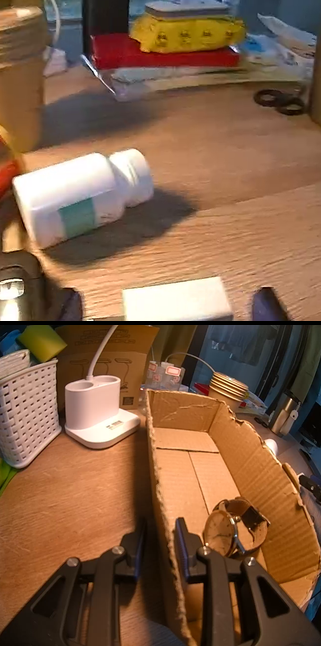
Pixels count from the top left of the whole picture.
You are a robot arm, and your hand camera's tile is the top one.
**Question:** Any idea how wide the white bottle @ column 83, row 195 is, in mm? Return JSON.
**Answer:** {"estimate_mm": 40}

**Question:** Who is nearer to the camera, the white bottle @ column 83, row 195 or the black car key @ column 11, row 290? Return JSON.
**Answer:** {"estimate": "black car key"}

